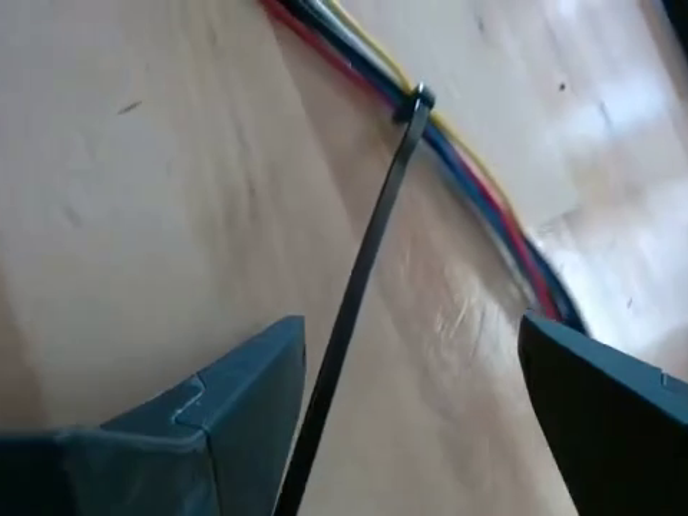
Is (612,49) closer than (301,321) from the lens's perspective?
No

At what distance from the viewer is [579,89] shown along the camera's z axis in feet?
0.789

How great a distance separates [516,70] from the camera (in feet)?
0.684

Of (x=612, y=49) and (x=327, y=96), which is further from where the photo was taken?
(x=612, y=49)

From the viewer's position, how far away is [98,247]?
96mm

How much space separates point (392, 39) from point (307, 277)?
98 mm

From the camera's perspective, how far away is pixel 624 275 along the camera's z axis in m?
0.214

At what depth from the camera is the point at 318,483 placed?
10.7cm

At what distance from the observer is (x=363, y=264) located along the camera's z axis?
13.1 centimetres

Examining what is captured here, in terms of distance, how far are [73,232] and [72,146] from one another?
1.9 cm

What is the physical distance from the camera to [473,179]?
166 millimetres

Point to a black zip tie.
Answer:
(416, 101)

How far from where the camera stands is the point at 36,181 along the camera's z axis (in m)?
0.094

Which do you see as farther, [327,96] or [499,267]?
[499,267]

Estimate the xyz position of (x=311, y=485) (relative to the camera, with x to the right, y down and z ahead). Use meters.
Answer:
(-0.007, 0.052, 0.106)

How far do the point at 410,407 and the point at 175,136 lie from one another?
0.092 m

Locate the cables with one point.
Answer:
(489, 201)

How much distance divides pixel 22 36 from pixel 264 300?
0.243ft

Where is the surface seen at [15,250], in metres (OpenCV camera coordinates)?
(-0.060, -0.001, 0.089)
